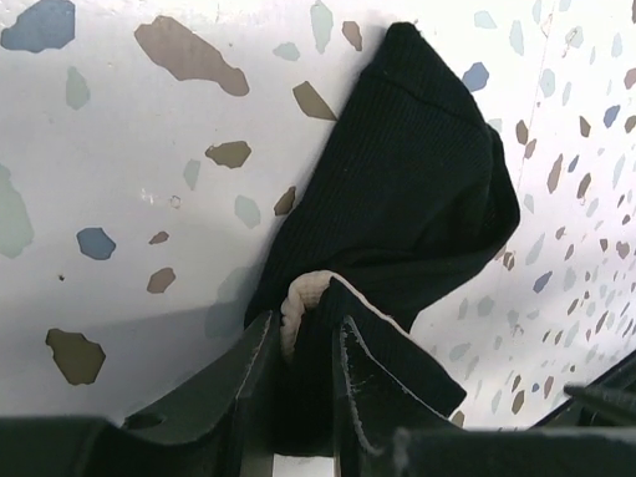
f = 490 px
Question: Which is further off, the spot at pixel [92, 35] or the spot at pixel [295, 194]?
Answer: The spot at pixel [295, 194]

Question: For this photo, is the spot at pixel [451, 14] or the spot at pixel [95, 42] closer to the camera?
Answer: The spot at pixel [95, 42]

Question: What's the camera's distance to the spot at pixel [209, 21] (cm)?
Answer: 12.2 cm

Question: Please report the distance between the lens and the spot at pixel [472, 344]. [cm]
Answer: 25.3 cm

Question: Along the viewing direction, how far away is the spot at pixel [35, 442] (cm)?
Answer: 3.3 cm

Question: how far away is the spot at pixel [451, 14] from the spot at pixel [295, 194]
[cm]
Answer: 8.7 cm

